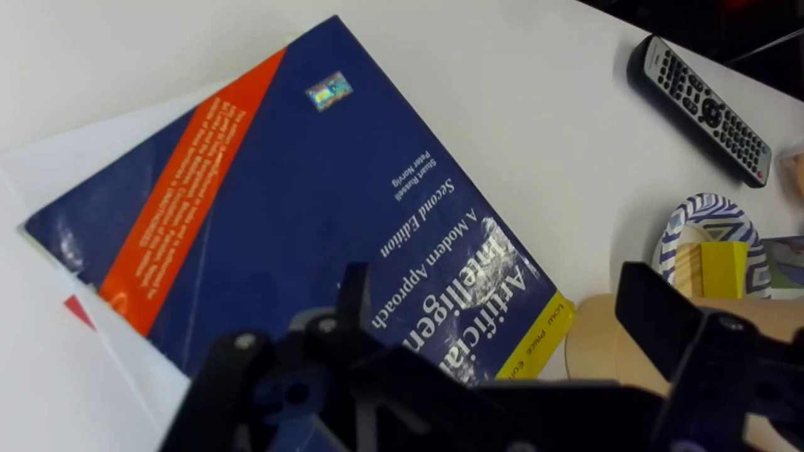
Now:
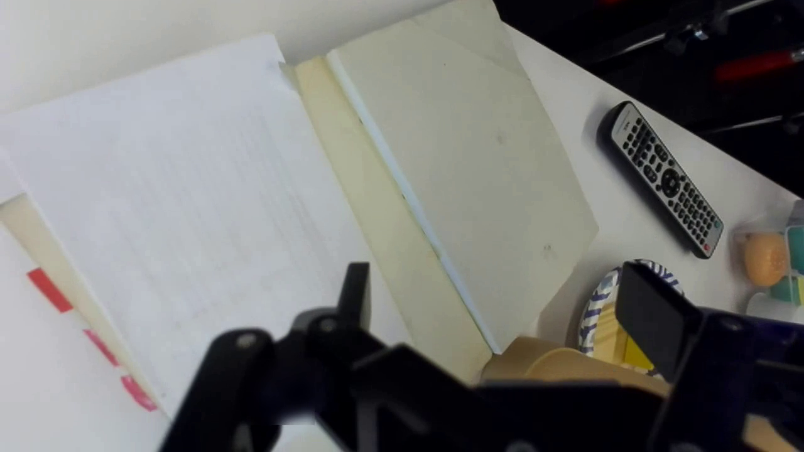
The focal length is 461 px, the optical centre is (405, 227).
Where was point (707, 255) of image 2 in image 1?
[762, 182]
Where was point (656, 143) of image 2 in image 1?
[688, 74]
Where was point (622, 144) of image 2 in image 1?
[656, 79]
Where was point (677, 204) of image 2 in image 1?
[722, 134]
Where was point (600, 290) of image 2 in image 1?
[670, 230]
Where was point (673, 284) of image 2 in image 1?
[739, 215]
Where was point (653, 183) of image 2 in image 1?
[695, 115]
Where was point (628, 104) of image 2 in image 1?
[654, 38]
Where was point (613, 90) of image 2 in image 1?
[634, 28]
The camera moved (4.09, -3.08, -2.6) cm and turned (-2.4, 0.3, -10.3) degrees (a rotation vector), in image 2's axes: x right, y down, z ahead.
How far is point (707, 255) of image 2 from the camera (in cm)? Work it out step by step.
In image 1: (762, 182)
Lens distortion: small
Corrected for the turn = (762, 182) rotated by (2.4, -0.3, 10.3) degrees = (763, 227)
Disparity in x = 763 - 707 = 56 px
Pixels from centre = 763 - 405 = 358 px
Depth = (focal length * move right - pixels from centre * move ahead) / disparity = (461 * 4.09 - 358 * (-2.6)) / 56 = (1885.49 - (-930.8)) / 56 = 2816.29 / 56 = 50.3 cm
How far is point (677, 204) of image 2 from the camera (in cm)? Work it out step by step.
In image 1: (722, 134)
Lens distortion: small
Corrected for the turn = (722, 134) rotated by (2.4, -0.3, 10.3) degrees = (734, 173)
Disparity in x = 734 - 677 = 57 px
Pixels from centre = 734 - 405 = 329 px
Depth = (focal length * move right - pixels from centre * move ahead) / disparity = (461 * 4.09 - 329 * (-2.6)) / 57 = (1885.49 - (-855.4)) / 57 = 2740.89 / 57 = 48.1 cm
